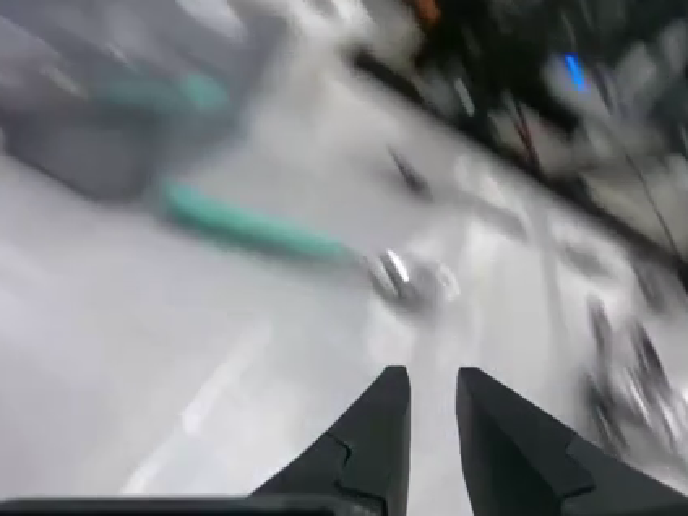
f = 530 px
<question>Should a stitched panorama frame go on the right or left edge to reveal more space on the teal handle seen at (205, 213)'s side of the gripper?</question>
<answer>Left.</answer>
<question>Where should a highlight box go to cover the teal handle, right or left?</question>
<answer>Left.</answer>
